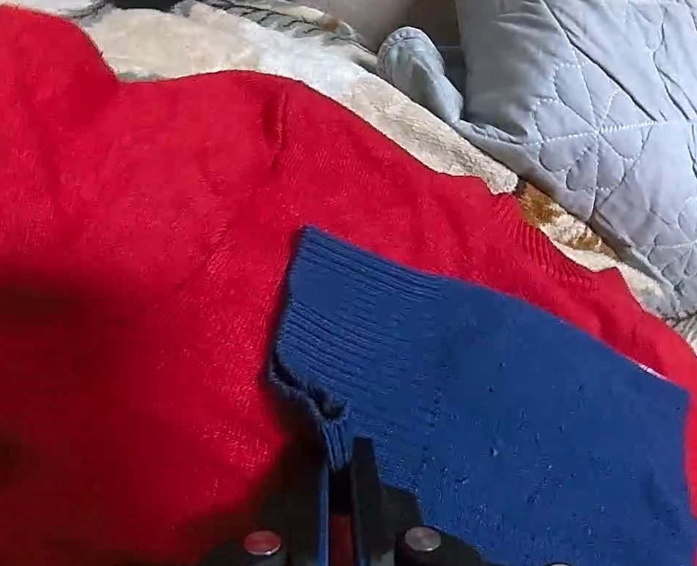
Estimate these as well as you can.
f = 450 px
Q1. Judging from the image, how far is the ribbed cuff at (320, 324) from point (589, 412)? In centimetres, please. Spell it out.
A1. Twelve centimetres.

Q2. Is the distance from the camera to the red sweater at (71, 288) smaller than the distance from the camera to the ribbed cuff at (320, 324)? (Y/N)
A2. Y.

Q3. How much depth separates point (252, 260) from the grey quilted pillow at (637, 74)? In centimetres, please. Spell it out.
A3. Ten centimetres.

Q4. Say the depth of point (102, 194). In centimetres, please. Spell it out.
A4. Twelve centimetres.

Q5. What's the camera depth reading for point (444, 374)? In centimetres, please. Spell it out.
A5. Fourteen centimetres.

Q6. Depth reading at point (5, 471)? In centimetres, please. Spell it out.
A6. Seven centimetres.

